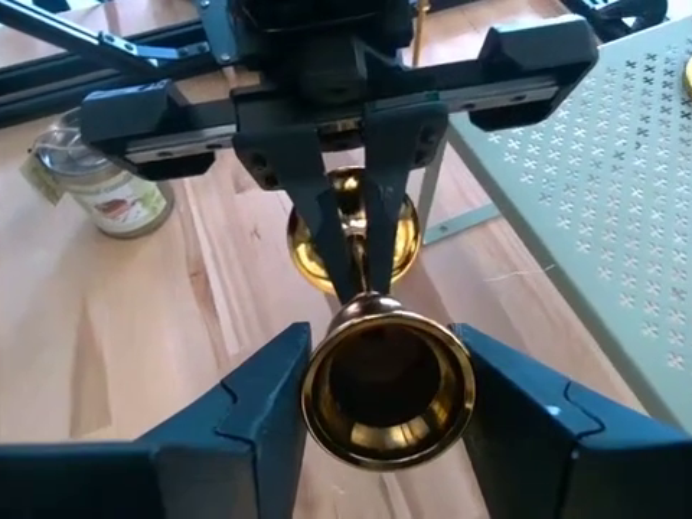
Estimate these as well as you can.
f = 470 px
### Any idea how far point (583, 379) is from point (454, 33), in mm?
412 millimeters

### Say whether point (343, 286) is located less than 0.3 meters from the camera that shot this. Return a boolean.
True

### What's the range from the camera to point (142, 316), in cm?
38.3 centimeters

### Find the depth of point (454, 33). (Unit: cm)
54.9 centimeters

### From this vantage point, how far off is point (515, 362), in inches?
3.2 inches

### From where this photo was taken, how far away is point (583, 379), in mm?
347 millimeters

